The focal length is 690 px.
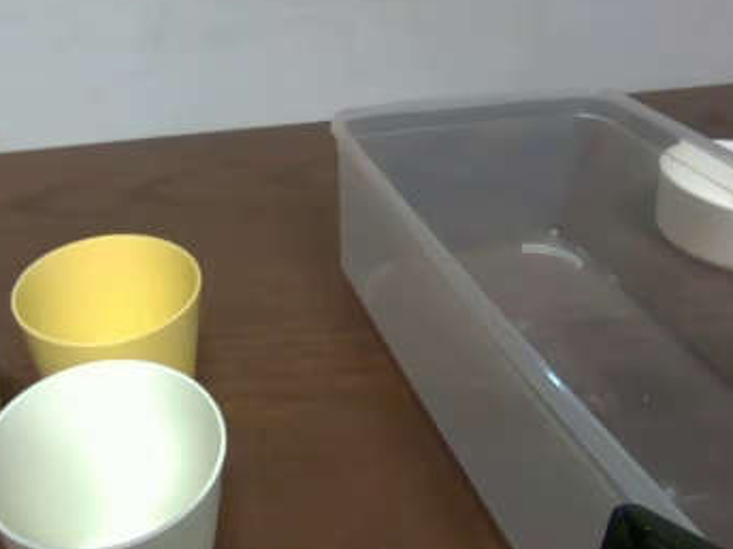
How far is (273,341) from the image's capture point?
37.5 centimetres

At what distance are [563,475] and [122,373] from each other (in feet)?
0.48

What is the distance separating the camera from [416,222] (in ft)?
0.96

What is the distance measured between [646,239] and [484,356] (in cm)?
18.8

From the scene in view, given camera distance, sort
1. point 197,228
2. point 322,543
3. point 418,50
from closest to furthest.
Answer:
point 322,543 → point 197,228 → point 418,50

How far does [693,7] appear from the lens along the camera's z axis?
698 mm

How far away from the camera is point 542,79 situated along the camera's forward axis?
68.4 cm

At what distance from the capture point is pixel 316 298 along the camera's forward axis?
413 mm

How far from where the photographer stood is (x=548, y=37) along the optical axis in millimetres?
662

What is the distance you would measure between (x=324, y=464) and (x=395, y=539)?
46 mm

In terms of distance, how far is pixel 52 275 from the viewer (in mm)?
277

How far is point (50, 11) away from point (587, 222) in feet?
1.33

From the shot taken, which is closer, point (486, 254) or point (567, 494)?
point (567, 494)

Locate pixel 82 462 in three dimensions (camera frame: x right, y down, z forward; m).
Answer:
(-0.102, 0.068, 0.234)

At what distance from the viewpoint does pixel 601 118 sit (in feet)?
1.36

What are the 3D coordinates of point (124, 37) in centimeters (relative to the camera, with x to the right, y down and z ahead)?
(-18.9, -18.6, 52.3)

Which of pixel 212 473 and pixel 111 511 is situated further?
pixel 111 511

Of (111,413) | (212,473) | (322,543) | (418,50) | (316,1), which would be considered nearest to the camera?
(212,473)

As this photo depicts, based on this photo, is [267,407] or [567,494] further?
[267,407]

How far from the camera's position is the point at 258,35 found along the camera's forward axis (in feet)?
1.84

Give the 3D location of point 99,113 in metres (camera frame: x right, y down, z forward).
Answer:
(-0.220, -0.133, 0.547)

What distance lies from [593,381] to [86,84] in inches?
16.80
